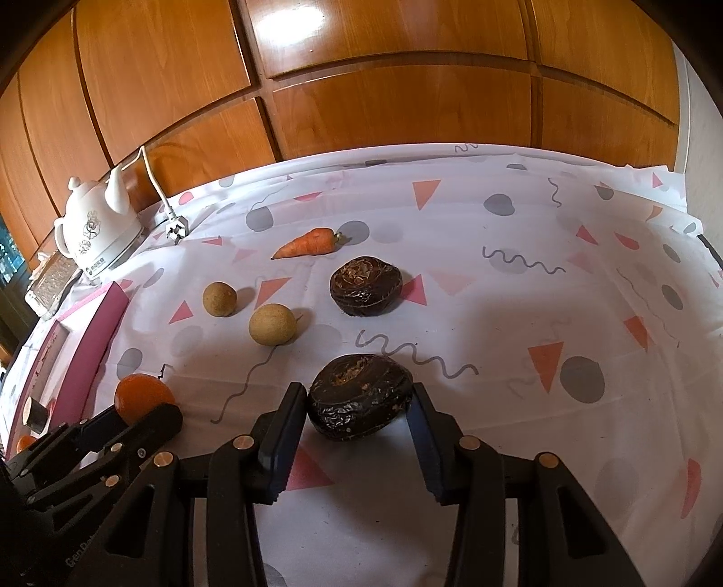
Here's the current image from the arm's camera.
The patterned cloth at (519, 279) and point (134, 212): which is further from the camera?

point (134, 212)

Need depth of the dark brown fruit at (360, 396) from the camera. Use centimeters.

10.3 centimeters

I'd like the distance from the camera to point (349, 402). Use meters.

0.102 meters

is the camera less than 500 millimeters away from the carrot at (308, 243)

yes

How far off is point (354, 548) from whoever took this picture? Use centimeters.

8.1 centimeters

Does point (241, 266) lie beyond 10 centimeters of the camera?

yes

